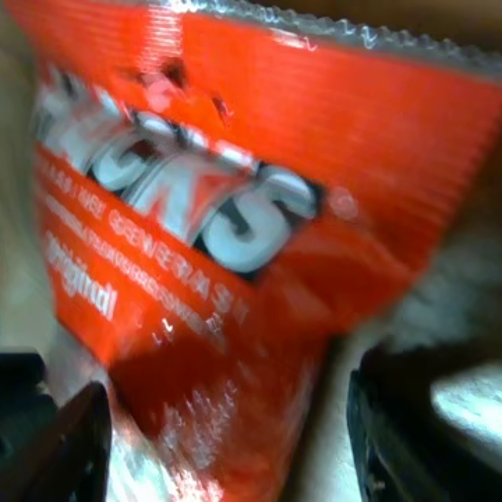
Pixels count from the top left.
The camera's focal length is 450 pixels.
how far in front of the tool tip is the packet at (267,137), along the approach 0.009 meters
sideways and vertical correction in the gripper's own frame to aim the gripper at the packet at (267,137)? 0.008 meters to the right; 0.056 meters up
